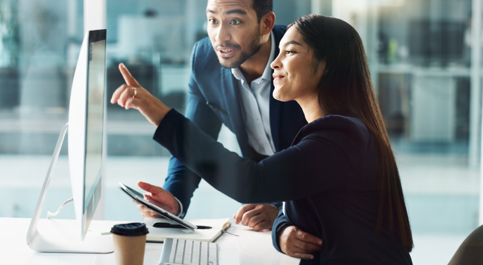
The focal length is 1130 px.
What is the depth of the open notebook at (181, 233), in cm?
297.8
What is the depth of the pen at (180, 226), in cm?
302.6
